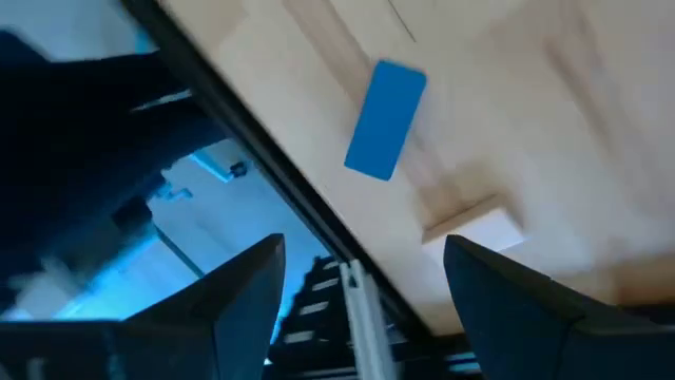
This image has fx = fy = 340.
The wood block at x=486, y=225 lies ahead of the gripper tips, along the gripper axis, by 0.108m.
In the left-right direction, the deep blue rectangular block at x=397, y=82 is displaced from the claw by 0.025m right.
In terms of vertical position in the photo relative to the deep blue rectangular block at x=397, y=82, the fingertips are further down.
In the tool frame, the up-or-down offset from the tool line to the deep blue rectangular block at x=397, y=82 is 0.044m up.
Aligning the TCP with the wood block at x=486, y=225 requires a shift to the right.
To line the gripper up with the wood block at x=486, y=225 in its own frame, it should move 0.089m right and 0.046m down.
